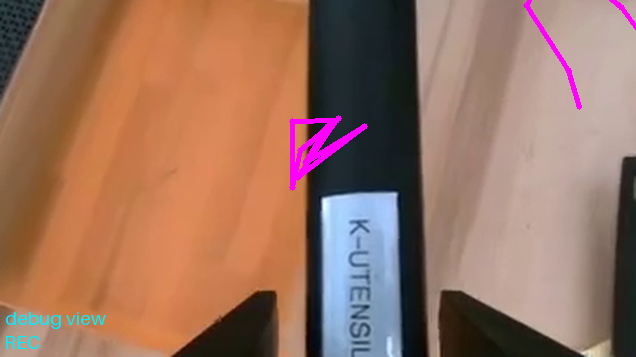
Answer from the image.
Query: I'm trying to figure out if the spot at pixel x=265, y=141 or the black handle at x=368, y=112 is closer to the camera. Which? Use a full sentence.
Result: Between the spot at pixel x=265, y=141 and the black handle at x=368, y=112, the one more in the foreground is the black handle at x=368, y=112.
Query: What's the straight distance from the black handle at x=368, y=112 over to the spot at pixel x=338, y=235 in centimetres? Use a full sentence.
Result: Measured in 3D, the distance from the black handle at x=368, y=112 to the spot at pixel x=338, y=235 is 2.2 cm.
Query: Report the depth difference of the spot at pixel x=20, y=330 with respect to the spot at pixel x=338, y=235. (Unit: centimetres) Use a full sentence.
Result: The offset in depth of the spot at pixel x=20, y=330 relative to the spot at pixel x=338, y=235 is 24.5 cm.
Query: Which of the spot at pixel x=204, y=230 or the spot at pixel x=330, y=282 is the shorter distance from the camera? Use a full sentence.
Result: In the comparison between the spot at pixel x=204, y=230 and the spot at pixel x=330, y=282, the closer to the camera is the spot at pixel x=330, y=282.
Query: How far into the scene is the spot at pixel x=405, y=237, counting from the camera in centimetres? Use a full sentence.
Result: Measured from the camera, the spot at pixel x=405, y=237 is 9.1 cm away.
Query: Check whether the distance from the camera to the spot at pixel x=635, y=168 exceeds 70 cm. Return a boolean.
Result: False
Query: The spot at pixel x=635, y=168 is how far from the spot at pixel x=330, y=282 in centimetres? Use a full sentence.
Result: The direct distance between the spot at pixel x=330, y=282 and the spot at pixel x=635, y=168 works out to 29.8 cm.
